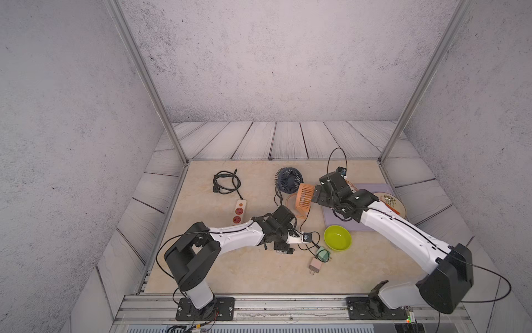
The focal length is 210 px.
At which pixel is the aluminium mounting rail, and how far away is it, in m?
(321, 309), 0.758 m
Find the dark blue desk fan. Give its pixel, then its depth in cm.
(288, 180), 101.9 cm
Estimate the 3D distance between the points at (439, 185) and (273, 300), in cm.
80.6
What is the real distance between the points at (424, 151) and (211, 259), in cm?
98.9
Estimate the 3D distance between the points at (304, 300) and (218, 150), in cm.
87.4
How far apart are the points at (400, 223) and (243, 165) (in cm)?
88.8
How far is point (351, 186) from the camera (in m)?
1.064
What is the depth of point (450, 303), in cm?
40.9
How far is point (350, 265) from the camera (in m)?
0.845
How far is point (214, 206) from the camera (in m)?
1.037
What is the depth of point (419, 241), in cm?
45.2
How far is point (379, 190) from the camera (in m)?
1.077
